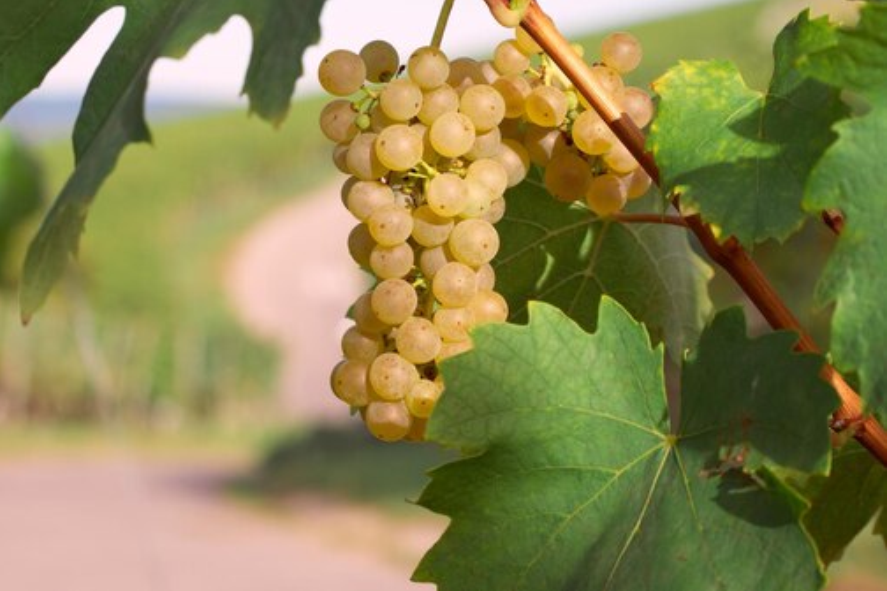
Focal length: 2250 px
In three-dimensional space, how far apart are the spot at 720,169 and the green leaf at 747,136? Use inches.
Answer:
Approximately 0.7 in.
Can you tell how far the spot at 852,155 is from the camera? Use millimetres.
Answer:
Approximately 681 mm.
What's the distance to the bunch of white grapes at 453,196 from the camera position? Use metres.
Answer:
Approximately 0.765 m.
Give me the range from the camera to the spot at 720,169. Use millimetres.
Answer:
Approximately 725 mm.
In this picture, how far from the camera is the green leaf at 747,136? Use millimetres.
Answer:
Approximately 733 mm.
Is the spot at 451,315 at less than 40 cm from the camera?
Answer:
Nope.
